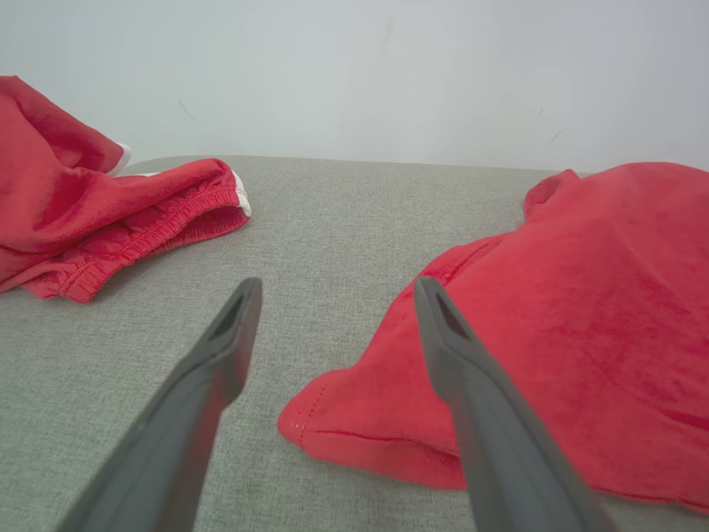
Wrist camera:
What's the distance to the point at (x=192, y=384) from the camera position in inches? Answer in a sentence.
The point at (x=192, y=384) sits 2.9 inches from the camera.

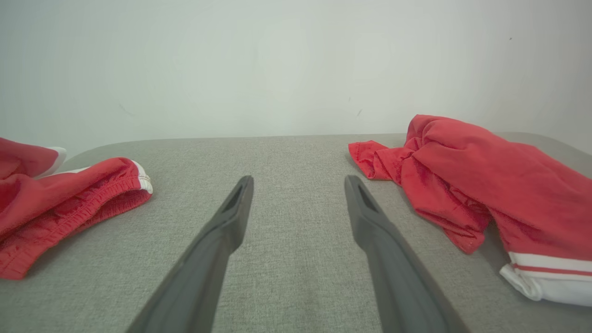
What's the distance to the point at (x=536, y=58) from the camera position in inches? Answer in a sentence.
The point at (x=536, y=58) sits 22.5 inches from the camera.

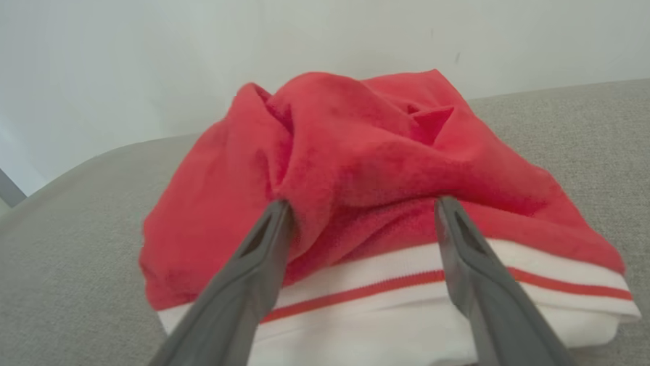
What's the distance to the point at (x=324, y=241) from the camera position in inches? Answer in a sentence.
The point at (x=324, y=241) sits 4.8 inches from the camera.

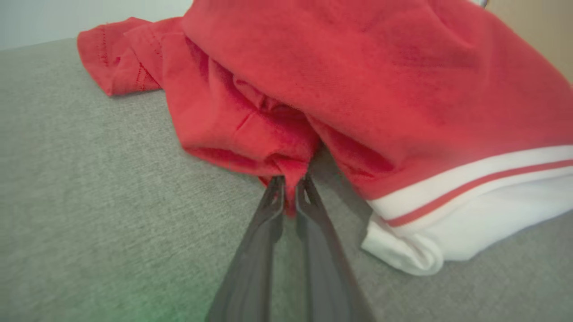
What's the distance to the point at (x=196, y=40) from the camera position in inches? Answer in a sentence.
The point at (x=196, y=40) sits 4.1 inches from the camera.

